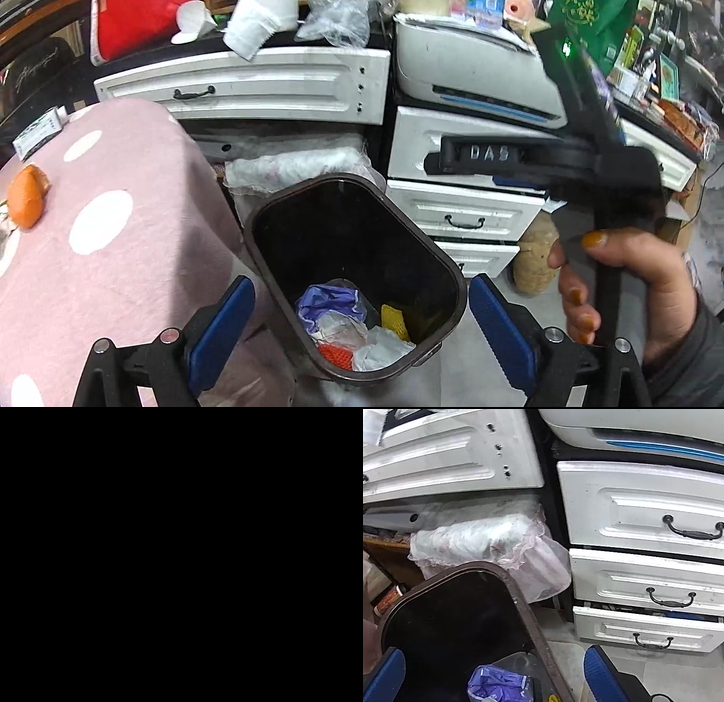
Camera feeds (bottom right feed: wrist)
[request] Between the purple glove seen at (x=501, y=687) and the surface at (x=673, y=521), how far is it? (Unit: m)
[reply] 0.419 m.
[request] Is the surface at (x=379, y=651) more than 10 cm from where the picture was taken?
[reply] Yep.
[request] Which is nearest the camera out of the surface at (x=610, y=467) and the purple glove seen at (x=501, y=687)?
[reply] The surface at (x=610, y=467).
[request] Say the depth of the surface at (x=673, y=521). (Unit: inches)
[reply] 14.5 in.
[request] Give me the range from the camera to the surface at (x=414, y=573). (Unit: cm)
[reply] 85.2 cm.
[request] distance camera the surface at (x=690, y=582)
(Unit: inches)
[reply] 17.7 in.
